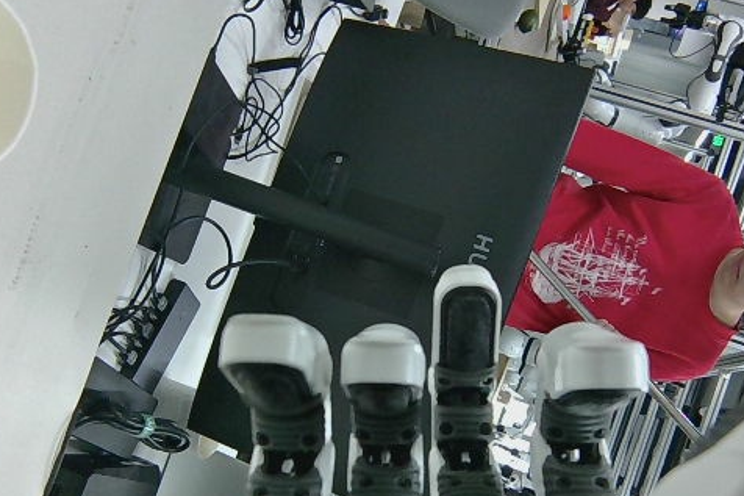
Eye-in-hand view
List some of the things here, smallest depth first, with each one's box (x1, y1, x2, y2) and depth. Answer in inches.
- black computer monitor: [189, 22, 591, 451], 32.3 in
- black cable: [75, 405, 191, 452], 32.9 in
- black power strip: [120, 280, 200, 393], 35.2 in
- black cable: [206, 258, 294, 289], 39.9 in

